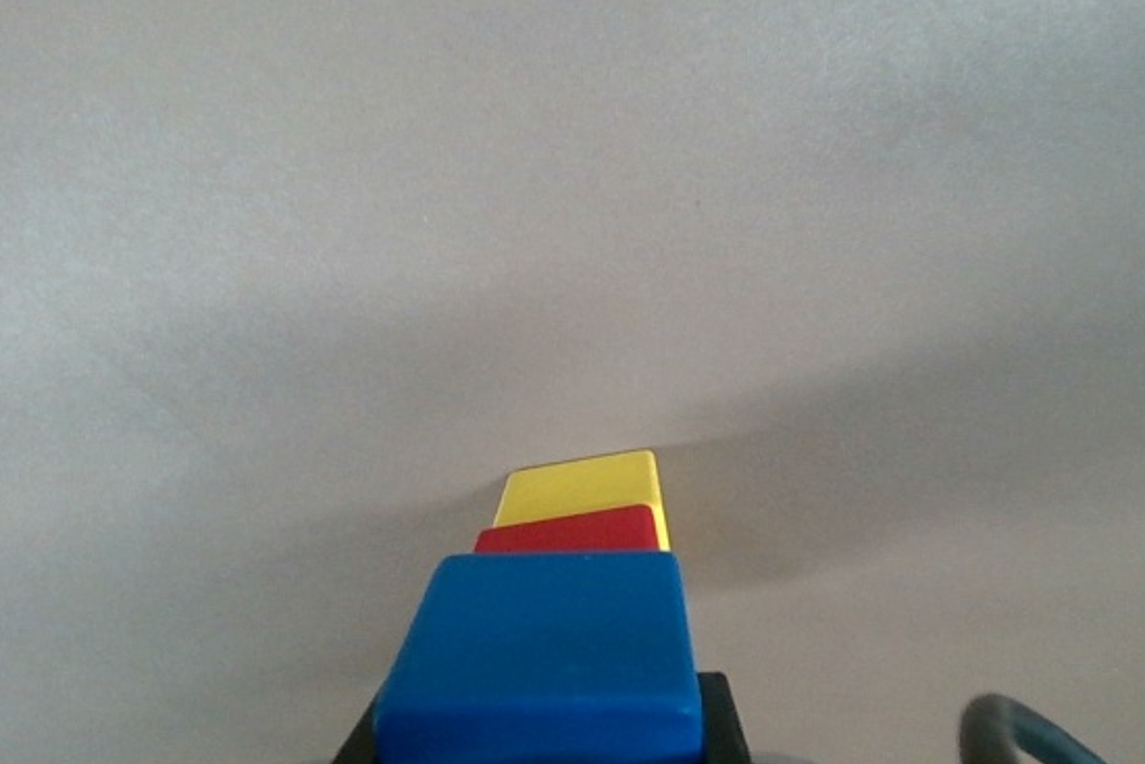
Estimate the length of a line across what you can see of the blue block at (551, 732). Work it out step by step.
Physical span ≈ 4.8 cm
Edges: (375, 732), (700, 732)
Apparent span = 700 − 375 = 325 px
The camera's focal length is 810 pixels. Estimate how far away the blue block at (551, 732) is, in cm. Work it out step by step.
Depth = focal length × physical span / apparent span = 810 × 4.8 / 325 = 12.0 cm
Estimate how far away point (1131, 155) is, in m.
0.241
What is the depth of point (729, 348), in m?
0.259
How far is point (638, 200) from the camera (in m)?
0.246
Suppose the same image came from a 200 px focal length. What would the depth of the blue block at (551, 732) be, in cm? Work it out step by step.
Depth = focal length × physical span / apparent span = 200 × 4.8 / 325 = 3.0 cm
